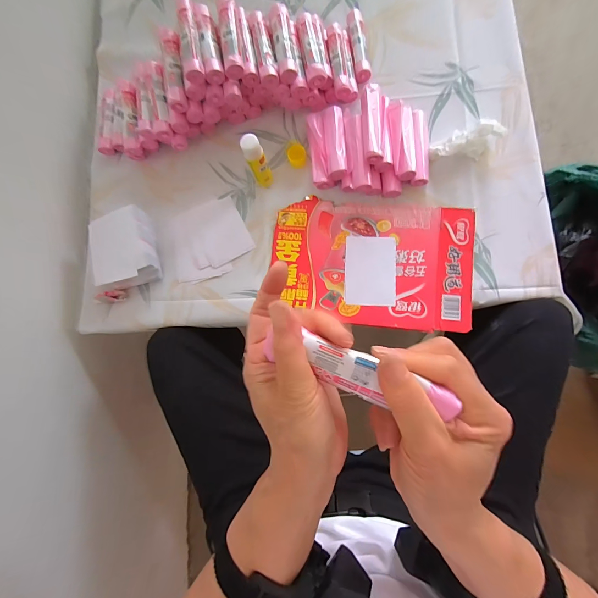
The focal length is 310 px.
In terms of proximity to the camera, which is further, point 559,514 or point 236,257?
point 559,514

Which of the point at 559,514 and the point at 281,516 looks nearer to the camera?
the point at 281,516

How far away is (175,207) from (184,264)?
10.7 centimetres

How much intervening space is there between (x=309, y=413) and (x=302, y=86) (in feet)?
1.654

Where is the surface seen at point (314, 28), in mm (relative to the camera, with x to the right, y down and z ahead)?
(25, -439, 504)

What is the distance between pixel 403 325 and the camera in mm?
489

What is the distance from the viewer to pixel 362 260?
510mm

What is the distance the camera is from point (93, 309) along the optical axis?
1.774ft

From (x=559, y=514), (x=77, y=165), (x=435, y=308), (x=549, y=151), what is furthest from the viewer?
(x=549, y=151)

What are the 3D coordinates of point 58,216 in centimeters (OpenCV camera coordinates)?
(-39.3, -13.5, 50.8)

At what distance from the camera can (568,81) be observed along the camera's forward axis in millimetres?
933

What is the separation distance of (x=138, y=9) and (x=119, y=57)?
9.7 centimetres

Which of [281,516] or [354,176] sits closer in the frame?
[281,516]

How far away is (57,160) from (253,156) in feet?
1.094

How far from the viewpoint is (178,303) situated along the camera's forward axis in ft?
1.748

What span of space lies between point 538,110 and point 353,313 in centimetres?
97.1

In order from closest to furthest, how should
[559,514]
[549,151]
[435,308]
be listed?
1. [435,308]
2. [559,514]
3. [549,151]

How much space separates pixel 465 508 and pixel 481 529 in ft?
0.067

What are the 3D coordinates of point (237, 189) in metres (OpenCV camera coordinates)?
(-0.109, -0.193, 0.549)

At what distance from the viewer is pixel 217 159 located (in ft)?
1.821

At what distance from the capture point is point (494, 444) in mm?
180

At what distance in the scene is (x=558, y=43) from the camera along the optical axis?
0.944m

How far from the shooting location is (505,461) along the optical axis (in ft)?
1.325
